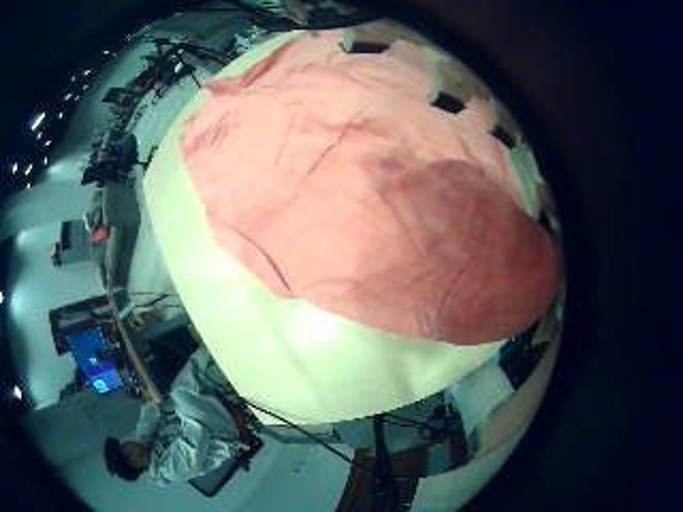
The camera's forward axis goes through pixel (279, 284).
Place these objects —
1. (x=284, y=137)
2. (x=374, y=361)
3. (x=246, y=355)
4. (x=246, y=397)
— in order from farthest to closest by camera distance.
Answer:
(x=246, y=397) > (x=246, y=355) > (x=374, y=361) > (x=284, y=137)

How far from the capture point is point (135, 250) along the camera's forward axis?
230.4 centimetres

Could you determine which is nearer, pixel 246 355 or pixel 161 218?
pixel 246 355

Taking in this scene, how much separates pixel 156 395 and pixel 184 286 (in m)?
0.825

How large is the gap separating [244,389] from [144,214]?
2.950m

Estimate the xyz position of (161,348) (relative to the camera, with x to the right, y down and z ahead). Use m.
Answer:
(-1.335, 0.737, 1.466)

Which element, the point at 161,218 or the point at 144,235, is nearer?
the point at 161,218

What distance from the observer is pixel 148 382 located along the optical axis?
618 millimetres

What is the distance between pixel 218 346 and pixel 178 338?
1716 mm

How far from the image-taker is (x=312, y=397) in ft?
0.716

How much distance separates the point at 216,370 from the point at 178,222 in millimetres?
1011

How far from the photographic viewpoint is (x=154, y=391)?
2.017 ft

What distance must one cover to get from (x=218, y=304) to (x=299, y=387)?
0.631 feet

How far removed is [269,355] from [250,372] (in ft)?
0.229

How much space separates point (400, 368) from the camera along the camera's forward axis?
15.3 cm

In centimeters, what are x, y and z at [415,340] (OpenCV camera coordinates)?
(15.5, 6.5, 14.1)

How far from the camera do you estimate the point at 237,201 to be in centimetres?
18.3

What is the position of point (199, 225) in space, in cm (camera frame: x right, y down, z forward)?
(-13.9, -10.2, 25.1)

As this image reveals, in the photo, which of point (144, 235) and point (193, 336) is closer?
point (193, 336)

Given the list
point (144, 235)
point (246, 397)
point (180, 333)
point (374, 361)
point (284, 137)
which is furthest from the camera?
point (144, 235)

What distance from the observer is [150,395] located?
0.673 meters

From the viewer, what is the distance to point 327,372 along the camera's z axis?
0.651ft

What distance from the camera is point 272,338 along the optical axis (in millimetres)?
227
